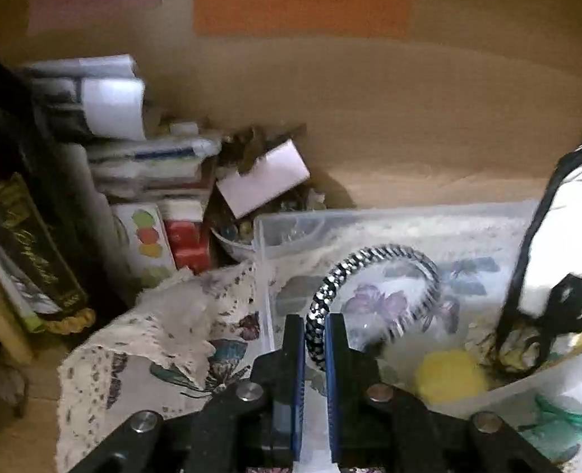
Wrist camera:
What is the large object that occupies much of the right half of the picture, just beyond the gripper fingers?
It is a clear plastic box.

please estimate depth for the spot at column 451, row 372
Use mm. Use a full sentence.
Along the camera's viewing axis, the spot at column 451, row 372 is 165mm out.

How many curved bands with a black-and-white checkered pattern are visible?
One.

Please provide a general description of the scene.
The dark fingers of a gripper extend into view from the bottom, in front of a clear plastic box that holds a checkered black-and-white curved band and a yellow item. A stack of papers and assorted clutter stands to the left of the box, with a patterned cloth beneath. A plain tan surface forms the background.

